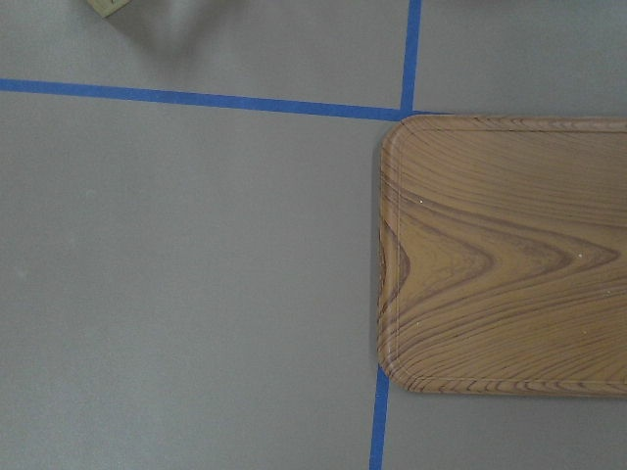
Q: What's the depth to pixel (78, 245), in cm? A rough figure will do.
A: About 37 cm
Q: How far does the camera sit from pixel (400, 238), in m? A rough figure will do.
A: About 0.35 m
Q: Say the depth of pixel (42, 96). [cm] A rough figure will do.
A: About 38 cm
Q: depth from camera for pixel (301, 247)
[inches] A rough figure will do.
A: About 14 in
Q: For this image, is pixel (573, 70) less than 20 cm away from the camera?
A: Nope
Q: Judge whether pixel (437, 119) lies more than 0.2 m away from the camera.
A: Yep
